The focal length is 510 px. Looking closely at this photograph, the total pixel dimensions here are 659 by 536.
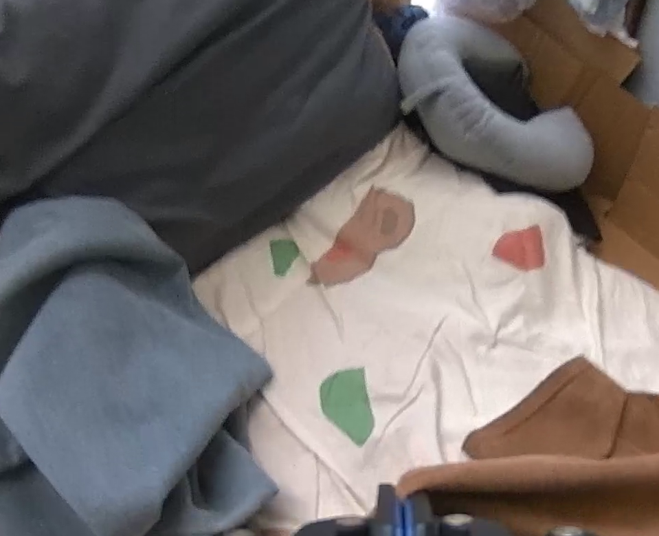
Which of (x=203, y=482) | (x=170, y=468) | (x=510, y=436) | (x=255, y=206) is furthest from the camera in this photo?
(x=255, y=206)

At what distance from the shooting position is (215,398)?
0.39 m

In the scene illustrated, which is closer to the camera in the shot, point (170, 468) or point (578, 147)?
point (170, 468)

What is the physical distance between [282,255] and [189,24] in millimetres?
281

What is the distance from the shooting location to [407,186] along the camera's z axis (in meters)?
0.62

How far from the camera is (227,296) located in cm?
55.8

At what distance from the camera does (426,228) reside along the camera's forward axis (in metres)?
0.59

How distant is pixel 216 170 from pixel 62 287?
0.711ft

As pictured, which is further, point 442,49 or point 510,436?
point 442,49

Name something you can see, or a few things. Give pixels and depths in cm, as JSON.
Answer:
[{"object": "grey neck pillow", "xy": [490, 111], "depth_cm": 59.4}, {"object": "cream patterned bedsheet", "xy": [455, 318], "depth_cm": 52.6}, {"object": "blue-grey garment", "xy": [98, 387], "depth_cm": 34.0}]

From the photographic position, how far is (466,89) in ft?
1.95

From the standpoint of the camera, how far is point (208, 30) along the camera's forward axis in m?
0.46

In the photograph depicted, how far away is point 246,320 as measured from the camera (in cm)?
53.1

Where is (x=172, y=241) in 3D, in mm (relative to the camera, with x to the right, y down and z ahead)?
(-167, -33, 538)

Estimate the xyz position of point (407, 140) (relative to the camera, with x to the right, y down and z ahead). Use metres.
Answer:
(0.097, -0.168, 0.664)

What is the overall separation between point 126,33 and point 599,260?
64.7 centimetres

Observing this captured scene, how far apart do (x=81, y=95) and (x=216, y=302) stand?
26.1 centimetres

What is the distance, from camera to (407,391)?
46.7 cm
